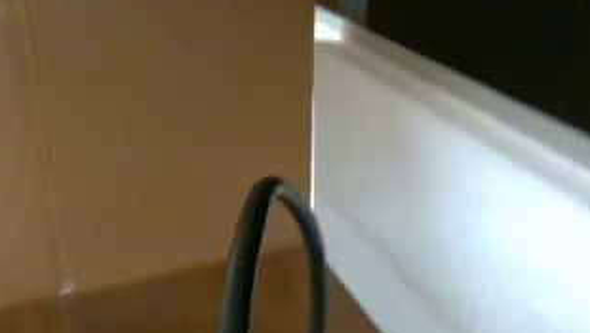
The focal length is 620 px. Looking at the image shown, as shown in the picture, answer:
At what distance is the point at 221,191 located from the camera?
38.74 inches

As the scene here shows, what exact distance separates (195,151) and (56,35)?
0.879 ft

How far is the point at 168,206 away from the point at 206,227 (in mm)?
80

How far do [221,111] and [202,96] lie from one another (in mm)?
41

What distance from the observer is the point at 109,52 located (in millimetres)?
805

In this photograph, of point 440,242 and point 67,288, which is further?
point 67,288

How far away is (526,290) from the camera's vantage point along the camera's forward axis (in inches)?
24.30

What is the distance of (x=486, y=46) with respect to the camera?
112.9 centimetres

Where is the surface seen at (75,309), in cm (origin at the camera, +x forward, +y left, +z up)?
(91.3, 33.6, -21.8)

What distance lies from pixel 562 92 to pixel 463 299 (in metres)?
0.700

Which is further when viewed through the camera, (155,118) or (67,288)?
(67,288)

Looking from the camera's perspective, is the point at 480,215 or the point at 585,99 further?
the point at 585,99

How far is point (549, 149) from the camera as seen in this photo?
575 millimetres

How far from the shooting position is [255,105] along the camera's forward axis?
939 mm

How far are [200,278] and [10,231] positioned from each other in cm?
30.6

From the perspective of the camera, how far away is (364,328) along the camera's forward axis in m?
0.911

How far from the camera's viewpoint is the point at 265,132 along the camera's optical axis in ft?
3.177

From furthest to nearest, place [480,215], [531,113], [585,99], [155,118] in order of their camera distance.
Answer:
[585,99] > [155,118] > [480,215] > [531,113]

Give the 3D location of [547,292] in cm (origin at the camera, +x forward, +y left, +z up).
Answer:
(59.1, -22.9, -11.5)

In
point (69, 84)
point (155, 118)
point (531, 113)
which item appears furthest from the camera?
point (155, 118)

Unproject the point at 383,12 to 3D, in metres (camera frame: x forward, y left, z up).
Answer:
(0.996, -0.137, 0.243)

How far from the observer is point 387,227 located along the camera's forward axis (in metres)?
0.850

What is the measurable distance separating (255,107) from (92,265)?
35.5cm
